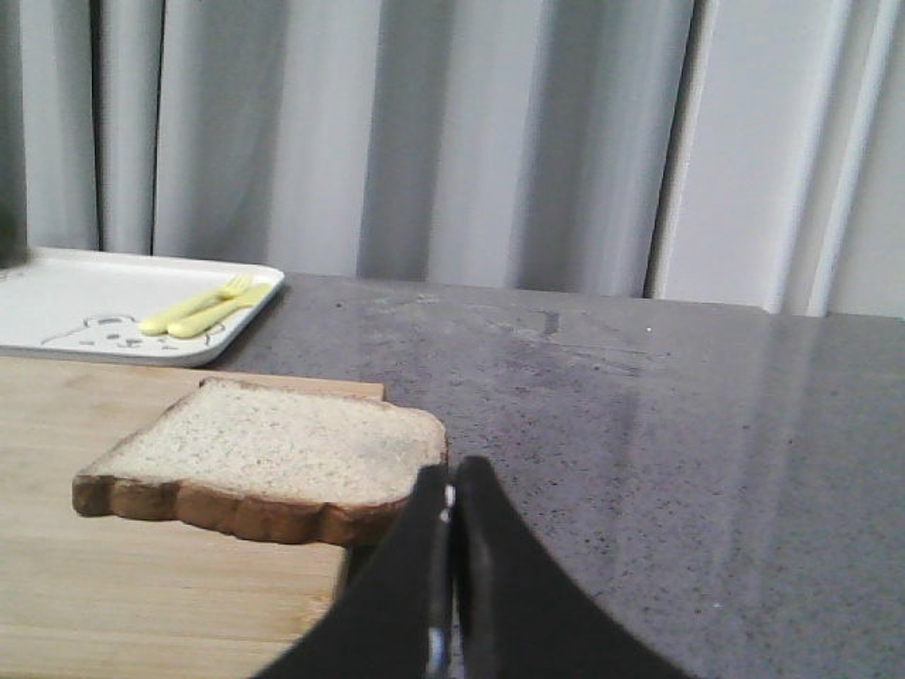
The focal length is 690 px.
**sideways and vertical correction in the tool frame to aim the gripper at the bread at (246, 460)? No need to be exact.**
9 cm to the left, 9 cm down.

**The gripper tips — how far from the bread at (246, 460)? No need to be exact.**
20 cm.

